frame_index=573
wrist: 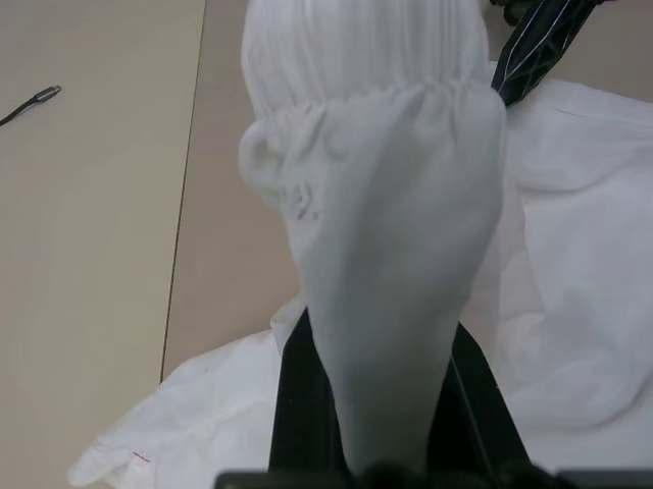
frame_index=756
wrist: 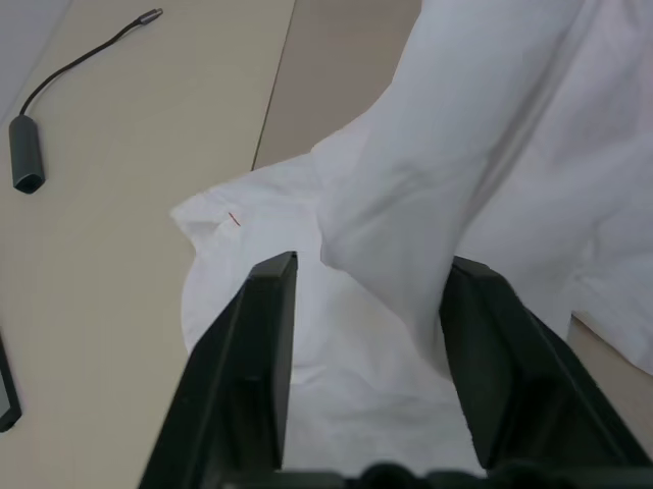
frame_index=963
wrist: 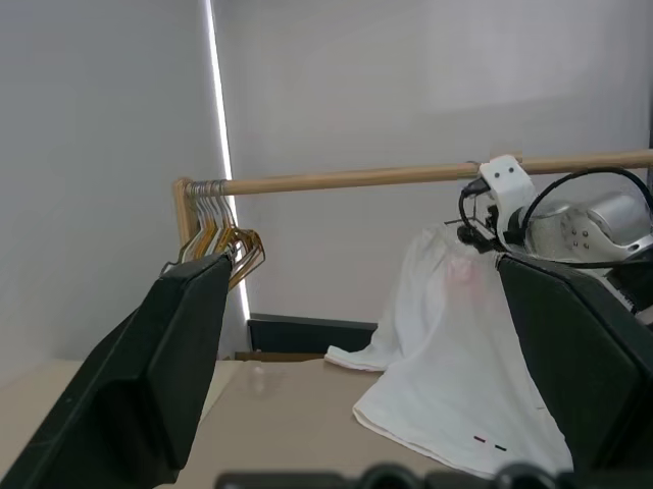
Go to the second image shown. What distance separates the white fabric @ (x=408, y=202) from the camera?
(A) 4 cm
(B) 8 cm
(B)
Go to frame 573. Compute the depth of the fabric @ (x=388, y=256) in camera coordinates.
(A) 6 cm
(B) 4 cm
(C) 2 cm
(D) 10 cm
(A)
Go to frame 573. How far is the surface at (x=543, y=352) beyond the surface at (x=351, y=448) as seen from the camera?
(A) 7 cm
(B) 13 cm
(B)
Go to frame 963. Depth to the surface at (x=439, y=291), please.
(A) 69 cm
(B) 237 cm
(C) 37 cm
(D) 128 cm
(A)
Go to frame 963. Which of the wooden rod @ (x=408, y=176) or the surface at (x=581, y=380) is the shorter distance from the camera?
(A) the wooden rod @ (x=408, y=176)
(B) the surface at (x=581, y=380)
(B)
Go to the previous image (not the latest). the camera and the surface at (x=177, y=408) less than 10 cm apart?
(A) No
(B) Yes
(B)
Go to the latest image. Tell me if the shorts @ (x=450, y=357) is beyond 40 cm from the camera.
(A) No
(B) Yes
(B)
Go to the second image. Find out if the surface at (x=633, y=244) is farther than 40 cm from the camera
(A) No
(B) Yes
(A)
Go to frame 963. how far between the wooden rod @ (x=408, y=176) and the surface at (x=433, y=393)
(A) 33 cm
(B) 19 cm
(A)
